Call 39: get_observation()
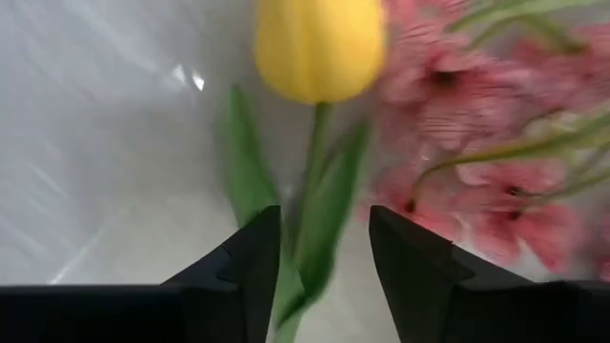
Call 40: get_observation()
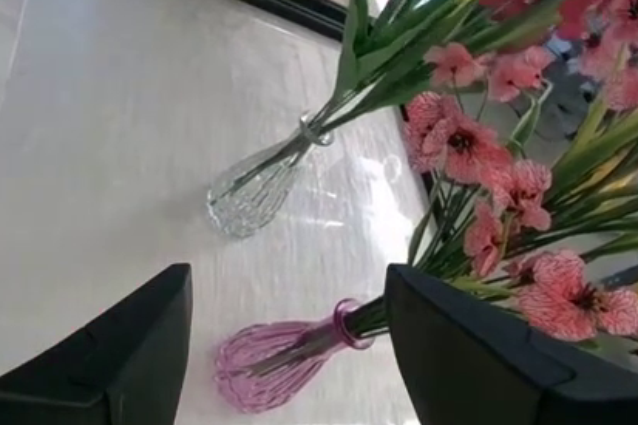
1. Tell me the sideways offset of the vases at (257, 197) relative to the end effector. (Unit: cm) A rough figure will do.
I need to move sideways to line up with the vases at (257, 197), and the move is 1cm to the left.
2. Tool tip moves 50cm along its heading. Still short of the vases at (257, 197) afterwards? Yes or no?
no
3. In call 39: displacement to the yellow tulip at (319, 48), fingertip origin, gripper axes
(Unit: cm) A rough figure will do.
I can touch the yellow tulip at (319, 48) with my fingertips by moving 1cm to the left, 6cm up and 0cm back.
